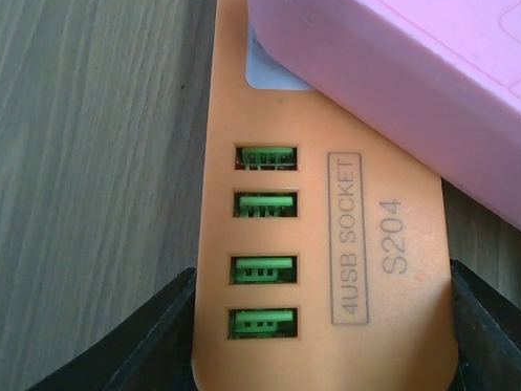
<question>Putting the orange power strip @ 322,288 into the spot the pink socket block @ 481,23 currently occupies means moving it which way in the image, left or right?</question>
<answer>right</answer>
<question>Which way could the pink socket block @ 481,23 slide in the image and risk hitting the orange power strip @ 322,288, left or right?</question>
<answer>left</answer>
